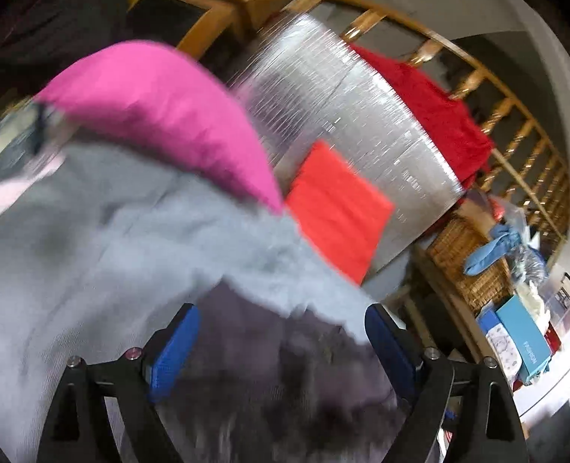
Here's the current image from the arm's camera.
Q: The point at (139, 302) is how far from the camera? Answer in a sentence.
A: From where the picture was taken, the point at (139, 302) is about 20.7 cm away.
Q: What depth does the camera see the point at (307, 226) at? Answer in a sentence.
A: The point at (307, 226) appears at a camera distance of 66.2 cm.
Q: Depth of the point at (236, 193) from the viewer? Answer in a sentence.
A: The point at (236, 193) lies at roughly 36.6 cm from the camera.
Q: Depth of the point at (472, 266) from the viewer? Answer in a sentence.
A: Relative to the camera, the point at (472, 266) sits at a depth of 54.6 cm.
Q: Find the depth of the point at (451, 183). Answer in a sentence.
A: From the look of it, the point at (451, 183) is 76.7 cm from the camera.
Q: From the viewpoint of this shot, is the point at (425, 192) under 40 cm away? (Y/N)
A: N
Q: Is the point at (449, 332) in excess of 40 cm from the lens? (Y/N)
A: Y
